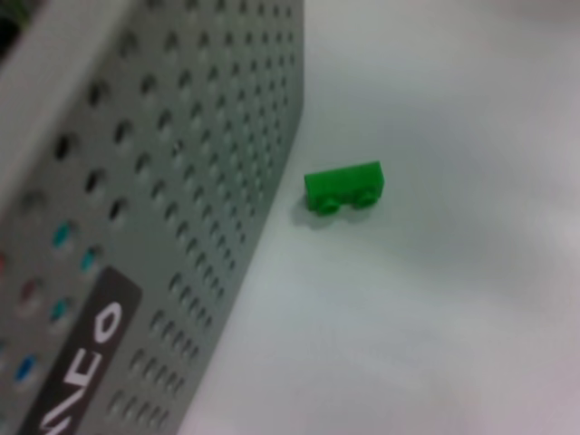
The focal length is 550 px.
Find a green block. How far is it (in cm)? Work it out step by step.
Pixel: (357, 185)
Opposite edges: (308, 196), (383, 182)
Size in the image = sqrt((383 - 308)^2 + (196 - 182)^2) = 76 px
Physical size ≈ 3.1 cm
Depth = focal length * physical size / size in the image = 550 * 3.1 / 76 = 22.4 cm
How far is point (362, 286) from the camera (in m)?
0.22
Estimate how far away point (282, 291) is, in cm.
22.0
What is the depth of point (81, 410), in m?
0.11
